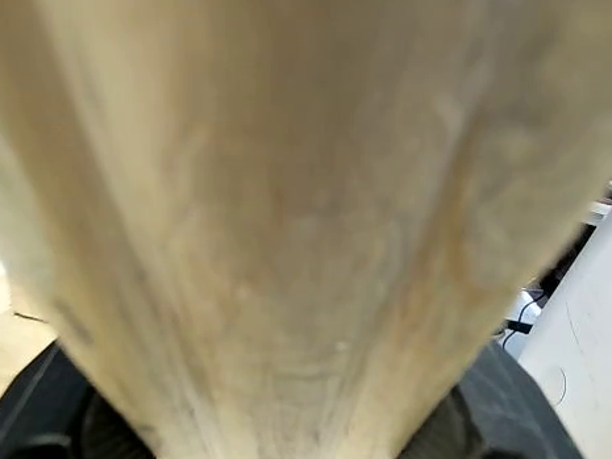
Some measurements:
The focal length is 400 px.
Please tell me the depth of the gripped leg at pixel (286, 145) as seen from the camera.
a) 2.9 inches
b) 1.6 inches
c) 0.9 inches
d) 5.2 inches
b
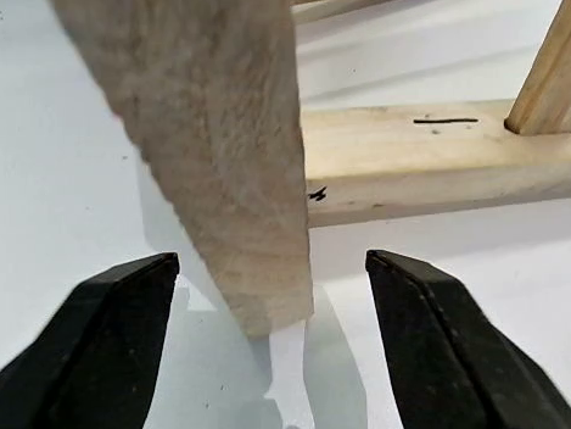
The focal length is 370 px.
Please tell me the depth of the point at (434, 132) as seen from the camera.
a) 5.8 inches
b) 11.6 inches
a
